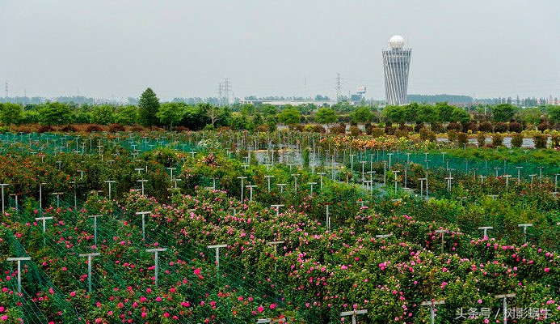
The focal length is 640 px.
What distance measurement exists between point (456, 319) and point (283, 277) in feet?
8.28

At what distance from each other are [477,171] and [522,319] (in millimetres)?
13435

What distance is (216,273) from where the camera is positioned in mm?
9070

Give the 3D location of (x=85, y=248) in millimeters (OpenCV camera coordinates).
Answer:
(-3253, 1437, 10672)

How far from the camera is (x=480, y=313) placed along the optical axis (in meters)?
7.38

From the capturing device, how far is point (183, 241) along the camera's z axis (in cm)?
1151

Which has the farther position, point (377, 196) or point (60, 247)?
point (377, 196)

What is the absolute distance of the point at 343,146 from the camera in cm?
2780

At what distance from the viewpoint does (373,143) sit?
28172 mm

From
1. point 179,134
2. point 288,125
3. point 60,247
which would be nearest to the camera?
point 60,247

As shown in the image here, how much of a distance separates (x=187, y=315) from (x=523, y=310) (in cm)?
393

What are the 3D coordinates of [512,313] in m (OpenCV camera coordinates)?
(2.71, 1.76, 7.45)

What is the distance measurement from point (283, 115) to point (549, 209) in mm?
38520

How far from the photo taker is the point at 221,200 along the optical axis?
13875mm

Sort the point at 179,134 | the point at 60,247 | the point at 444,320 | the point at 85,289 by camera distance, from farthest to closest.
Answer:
1. the point at 179,134
2. the point at 60,247
3. the point at 85,289
4. the point at 444,320

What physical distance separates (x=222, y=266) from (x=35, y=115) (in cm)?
4506

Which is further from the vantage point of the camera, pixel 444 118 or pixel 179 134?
pixel 444 118

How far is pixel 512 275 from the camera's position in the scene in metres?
8.26

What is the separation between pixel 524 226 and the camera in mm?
10055

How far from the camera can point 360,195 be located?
15078 millimetres

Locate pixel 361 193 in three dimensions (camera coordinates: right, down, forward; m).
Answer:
(2.00, 0.76, 15.64)

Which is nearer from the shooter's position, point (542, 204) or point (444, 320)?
point (444, 320)

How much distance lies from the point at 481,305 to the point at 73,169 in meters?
12.4
